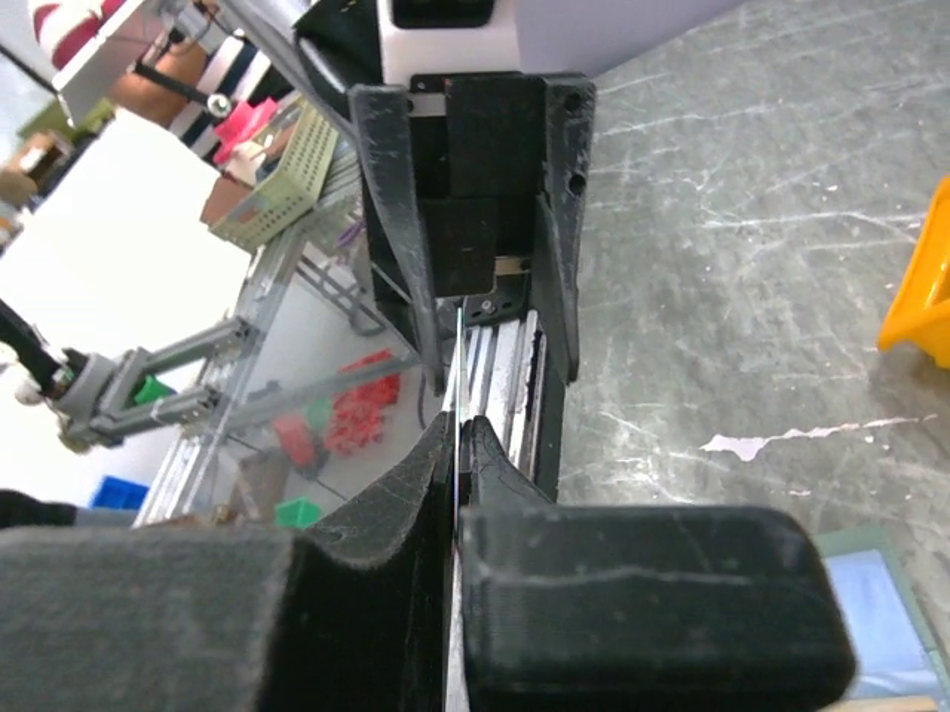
the yellow bin near (918,318) left/right of gripper: right
sensor-to-yellow bin near (918,318) distance (centimetres): 29
